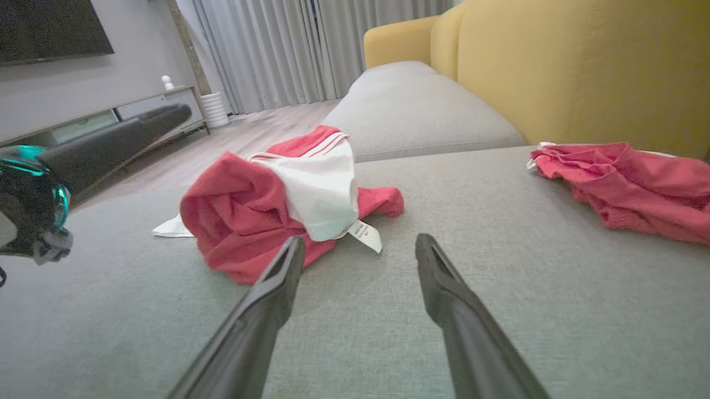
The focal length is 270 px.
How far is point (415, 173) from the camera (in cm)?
37.5
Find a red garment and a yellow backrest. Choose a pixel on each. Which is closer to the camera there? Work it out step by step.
Red garment: at (644, 189), depth ≈ 21.0 cm
Yellow backrest: at (588, 68), depth ≈ 44.8 cm
Depths: 21.0 < 44.8
Closer: red garment
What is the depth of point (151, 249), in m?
0.31
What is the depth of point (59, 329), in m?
0.24
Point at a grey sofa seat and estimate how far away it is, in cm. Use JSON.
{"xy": [407, 114], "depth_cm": 71.0}
